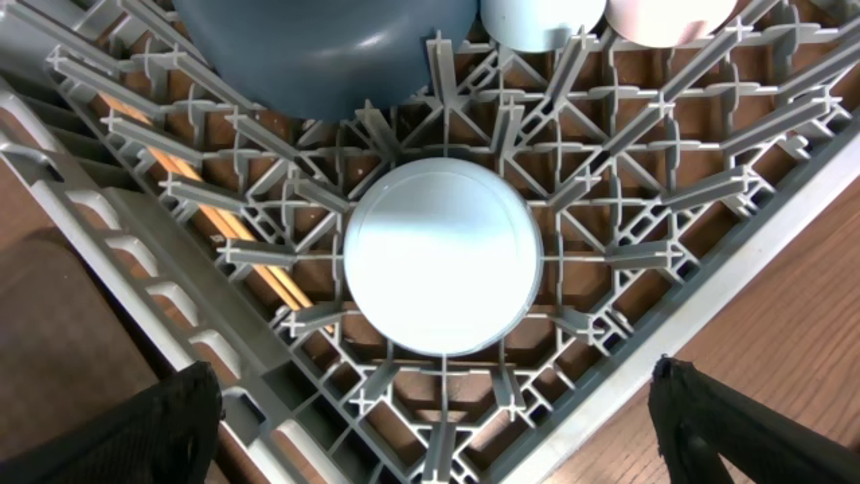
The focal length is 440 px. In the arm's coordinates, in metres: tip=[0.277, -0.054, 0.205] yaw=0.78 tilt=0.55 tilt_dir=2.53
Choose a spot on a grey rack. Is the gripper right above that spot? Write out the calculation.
Grey rack: pixel (88, 162)
Spot straight below the gripper: (454, 337)
Error right in the picture ≈ -0.250 m
Error up in the picture ≈ 0.110 m
Picture right, in the arm's axes = (cos(yaw), sin(yaw)) = (cos(0.78), sin(0.78)) = (0.711, 0.703)
Picture up, in the arm's axes = (-sin(yaw), cos(yaw)) = (-0.703, 0.711)
Move = error right · picture right + error up · picture up = -0.250 · (0.711, 0.703) + 0.110 · (-0.703, 0.711) = (-0.255, -0.098) m
Goal = tip + move = (0.277, -0.054) + (-0.255, -0.098) = (0.022, -0.152) m
Distance to move = √((-0.255)² + (-0.098)²) = 0.273 m
Lined up (within 0.02 m)? 0.273 ≥ 0.02, so no
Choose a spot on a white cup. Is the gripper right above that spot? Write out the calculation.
White cup: pixel (655, 22)
Spot straight below the gripper: (454, 337)
Error right in the picture ≈ 0.114 m
Error up in the picture ≈ 0.177 m
Picture right, in the arm's axes = (cos(yaw), sin(yaw)) = (cos(0.78), sin(0.78)) = (0.711, 0.703)
Picture up, in the arm's axes = (-sin(yaw), cos(yaw)) = (-0.703, 0.711)
Move = error right · picture right + error up · picture up = 0.114 · (0.711, 0.703) + 0.177 · (-0.703, 0.711) = (-0.043, 0.206) m
Goal = tip + move = (0.277, -0.054) + (-0.043, 0.206) = (0.234, 0.152) m
Distance to move = √((-0.043)² + 0.206²) = 0.210 m
Lined up (within 0.02 m)? 0.210 ≥ 0.02, so no
